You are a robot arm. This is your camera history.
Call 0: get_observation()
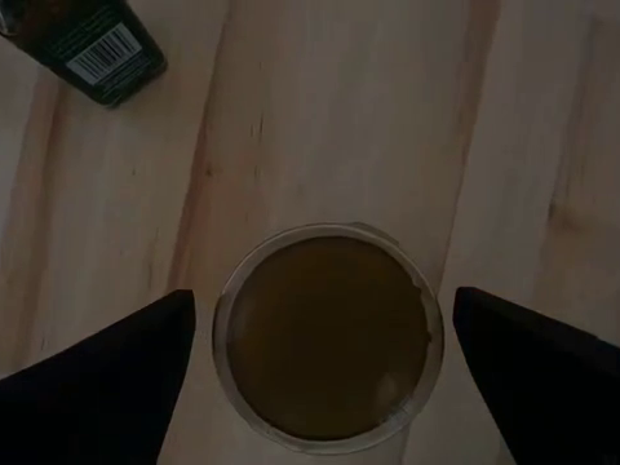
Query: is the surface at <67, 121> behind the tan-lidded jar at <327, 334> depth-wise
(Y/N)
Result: Y
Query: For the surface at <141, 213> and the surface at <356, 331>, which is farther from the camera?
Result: Looks like the surface at <141, 213>.
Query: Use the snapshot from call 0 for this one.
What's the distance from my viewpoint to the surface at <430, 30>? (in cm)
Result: Its depth is about 22.3 cm.
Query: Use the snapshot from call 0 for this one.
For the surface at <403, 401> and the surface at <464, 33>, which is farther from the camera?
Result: Farther: the surface at <464, 33>
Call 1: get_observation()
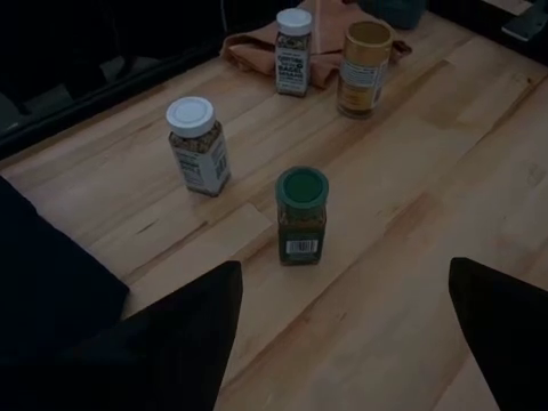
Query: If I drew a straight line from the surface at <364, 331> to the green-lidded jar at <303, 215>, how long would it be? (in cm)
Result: About 13.3 cm apart.
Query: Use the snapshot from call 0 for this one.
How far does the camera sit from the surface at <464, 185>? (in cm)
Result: About 22.1 cm from the camera.
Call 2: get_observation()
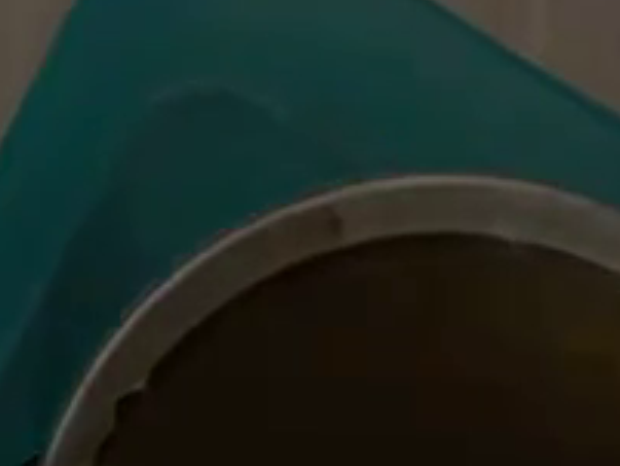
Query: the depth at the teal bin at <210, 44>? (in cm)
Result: Roughly 19.2 cm from the viewpoint.
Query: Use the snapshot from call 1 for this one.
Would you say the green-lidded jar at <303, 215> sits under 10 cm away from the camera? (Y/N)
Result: N
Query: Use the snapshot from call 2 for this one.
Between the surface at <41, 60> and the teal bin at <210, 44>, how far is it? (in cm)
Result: Around 3.2 cm, point to point.
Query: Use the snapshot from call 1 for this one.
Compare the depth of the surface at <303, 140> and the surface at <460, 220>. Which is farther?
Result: The farther one is the surface at <303, 140>.
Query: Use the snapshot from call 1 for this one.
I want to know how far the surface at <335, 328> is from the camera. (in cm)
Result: About 34.6 cm from the camera.
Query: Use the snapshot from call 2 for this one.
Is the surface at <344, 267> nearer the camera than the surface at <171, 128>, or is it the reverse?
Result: The surface at <344, 267> is nearer the lens.
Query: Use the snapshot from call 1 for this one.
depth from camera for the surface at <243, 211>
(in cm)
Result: The depth is 42.8 cm.
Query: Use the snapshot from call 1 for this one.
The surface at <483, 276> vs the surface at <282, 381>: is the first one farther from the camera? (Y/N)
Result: N
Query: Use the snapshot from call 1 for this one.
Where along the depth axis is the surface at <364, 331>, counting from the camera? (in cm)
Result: Around 34.2 cm.
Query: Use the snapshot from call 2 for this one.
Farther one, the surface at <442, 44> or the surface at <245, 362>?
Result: The surface at <442, 44> is the farther one.
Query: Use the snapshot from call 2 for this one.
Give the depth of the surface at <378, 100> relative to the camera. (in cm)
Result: 19.6 cm from the camera.
